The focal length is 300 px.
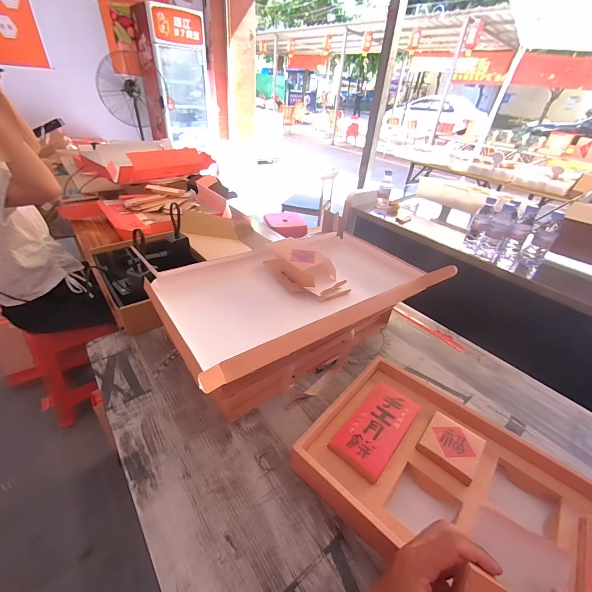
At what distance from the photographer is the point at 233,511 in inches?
17.05

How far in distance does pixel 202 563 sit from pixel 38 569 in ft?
3.240

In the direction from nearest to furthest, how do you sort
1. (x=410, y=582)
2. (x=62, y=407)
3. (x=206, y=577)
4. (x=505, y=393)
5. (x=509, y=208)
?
1. (x=410, y=582)
2. (x=206, y=577)
3. (x=505, y=393)
4. (x=509, y=208)
5. (x=62, y=407)

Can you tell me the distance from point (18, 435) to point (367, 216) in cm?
177.7

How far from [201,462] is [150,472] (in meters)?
0.077

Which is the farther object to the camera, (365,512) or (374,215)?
(374,215)

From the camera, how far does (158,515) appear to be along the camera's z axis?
424 mm

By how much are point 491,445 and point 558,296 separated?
2.166 feet

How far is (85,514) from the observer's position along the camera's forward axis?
102.3 cm

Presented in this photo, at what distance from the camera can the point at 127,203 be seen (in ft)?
4.313

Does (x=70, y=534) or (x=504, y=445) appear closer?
(x=504, y=445)

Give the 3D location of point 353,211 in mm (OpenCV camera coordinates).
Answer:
(275, -399, 1411)

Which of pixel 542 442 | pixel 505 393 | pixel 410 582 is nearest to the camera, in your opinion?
pixel 410 582

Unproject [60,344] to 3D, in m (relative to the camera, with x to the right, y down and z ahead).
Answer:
(-0.913, 0.188, 1.150)

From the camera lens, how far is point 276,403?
0.590 m

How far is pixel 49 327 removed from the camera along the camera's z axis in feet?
3.631

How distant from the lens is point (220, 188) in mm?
1670

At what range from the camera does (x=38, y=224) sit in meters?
1.041

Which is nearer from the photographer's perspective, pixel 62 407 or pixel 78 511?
pixel 78 511

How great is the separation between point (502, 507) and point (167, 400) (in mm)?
610

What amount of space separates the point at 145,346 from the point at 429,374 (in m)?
0.663

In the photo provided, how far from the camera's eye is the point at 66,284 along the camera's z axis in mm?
1095

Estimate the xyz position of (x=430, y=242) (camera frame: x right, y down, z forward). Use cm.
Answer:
(52.2, -20.8, 115.6)
